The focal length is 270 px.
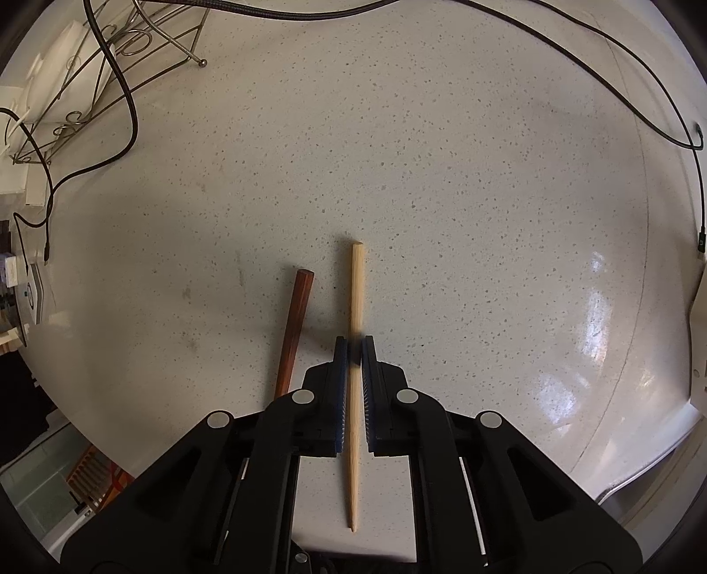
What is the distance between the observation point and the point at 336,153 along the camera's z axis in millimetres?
118

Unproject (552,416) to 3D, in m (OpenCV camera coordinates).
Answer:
(0.132, 0.090, 0.124)

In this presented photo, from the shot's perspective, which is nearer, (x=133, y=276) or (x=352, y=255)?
(x=352, y=255)

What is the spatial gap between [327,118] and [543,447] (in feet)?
0.82

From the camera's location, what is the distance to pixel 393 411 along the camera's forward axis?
0.249 ft

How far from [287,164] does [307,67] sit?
0.06 meters

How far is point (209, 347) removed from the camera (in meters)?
0.15

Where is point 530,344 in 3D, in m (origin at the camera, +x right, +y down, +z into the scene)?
(0.096, 0.035, 0.120)

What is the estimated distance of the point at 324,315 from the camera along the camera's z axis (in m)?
0.13

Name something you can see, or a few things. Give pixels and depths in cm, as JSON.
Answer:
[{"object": "bamboo chopstick", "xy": [356, 292], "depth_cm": 12.5}, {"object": "red-brown chopstick", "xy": [297, 318], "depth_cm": 13.2}]

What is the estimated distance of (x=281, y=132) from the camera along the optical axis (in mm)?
119

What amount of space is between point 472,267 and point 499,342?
0.141ft

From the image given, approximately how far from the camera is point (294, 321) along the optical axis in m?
0.13

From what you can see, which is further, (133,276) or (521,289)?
(133,276)

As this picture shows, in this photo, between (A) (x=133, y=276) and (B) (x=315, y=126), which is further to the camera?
(A) (x=133, y=276)

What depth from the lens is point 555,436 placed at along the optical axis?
126mm

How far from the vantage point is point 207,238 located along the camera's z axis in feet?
0.44

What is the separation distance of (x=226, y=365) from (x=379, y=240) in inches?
4.55
